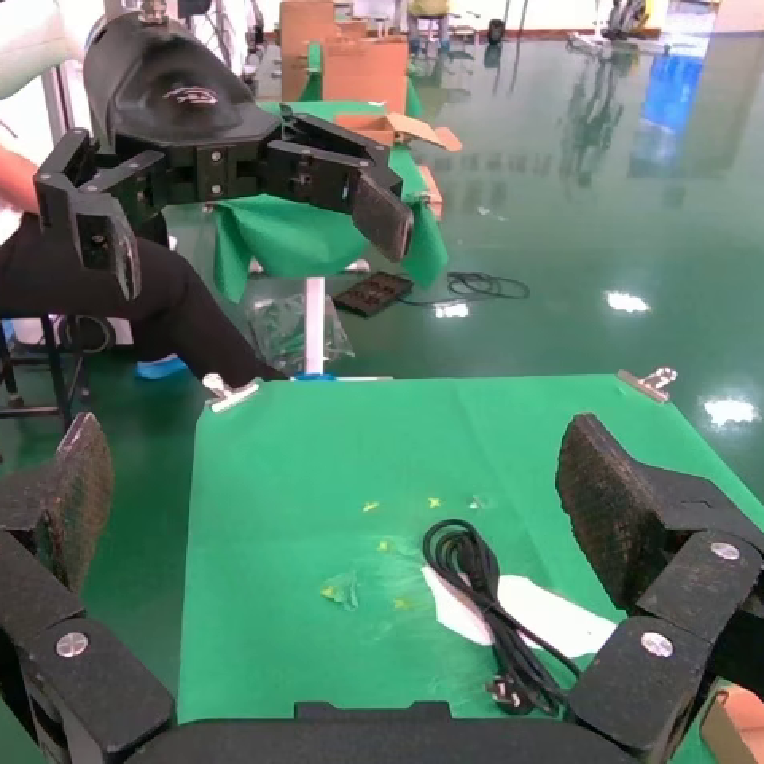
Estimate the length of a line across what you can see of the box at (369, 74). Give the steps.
Real size: about 31.5 cm
Edges: (323, 74), (406, 74)
Size in pixels = 406 - 323 = 83 px
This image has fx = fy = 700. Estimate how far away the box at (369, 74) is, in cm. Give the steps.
Depth = focal length * real size / size in pixels = 700 * 31.5 / 83 = 265.7 cm
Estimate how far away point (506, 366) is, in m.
2.15
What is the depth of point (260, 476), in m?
0.77
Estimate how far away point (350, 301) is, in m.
2.50
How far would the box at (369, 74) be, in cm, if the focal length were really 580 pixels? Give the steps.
Depth = focal length * real size / size in pixels = 580 * 31.5 / 83 = 220.1 cm
